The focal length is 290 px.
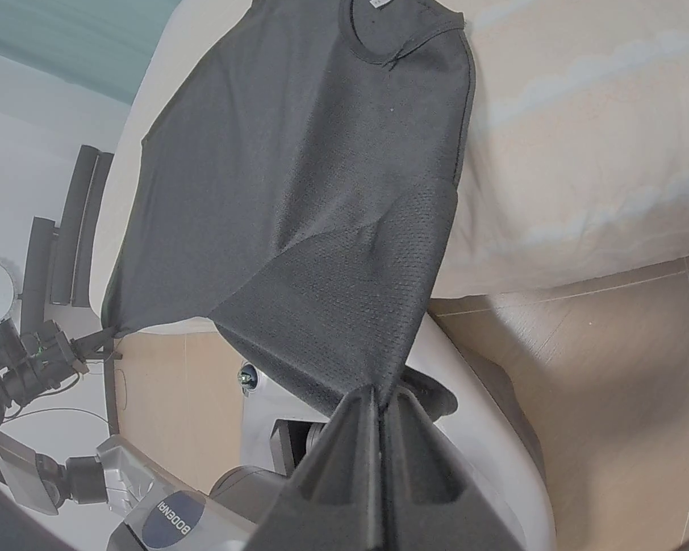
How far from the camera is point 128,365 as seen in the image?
1821 mm

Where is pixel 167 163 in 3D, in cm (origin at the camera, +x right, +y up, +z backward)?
(-28.3, 16.7, -40.7)

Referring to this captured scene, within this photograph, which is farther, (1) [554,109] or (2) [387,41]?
(2) [387,41]

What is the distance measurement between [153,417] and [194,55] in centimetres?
179.0

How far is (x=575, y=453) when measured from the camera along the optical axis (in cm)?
37.7

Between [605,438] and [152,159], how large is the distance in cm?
92.7

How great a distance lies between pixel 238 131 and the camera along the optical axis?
277mm

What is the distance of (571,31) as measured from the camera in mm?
102

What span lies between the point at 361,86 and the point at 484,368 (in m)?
0.371

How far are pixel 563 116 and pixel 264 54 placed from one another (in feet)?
1.004

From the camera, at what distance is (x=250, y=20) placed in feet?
1.030

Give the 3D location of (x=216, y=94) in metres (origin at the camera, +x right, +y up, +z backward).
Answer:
(-0.176, 0.234, -0.332)

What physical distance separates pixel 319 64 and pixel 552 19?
0.181 meters

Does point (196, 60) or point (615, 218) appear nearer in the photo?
point (615, 218)

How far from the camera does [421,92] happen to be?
0.154 meters

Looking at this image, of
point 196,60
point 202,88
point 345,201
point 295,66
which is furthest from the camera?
point 196,60

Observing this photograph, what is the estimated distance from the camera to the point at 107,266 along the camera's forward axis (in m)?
0.644

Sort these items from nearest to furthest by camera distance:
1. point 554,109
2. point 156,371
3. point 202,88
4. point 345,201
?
point 554,109 < point 345,201 < point 202,88 < point 156,371

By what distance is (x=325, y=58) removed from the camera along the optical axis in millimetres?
207

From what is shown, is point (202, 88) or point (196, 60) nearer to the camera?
point (202, 88)

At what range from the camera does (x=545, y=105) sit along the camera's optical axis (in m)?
0.116

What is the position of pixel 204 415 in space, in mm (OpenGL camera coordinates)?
(-573, -575, -1107)
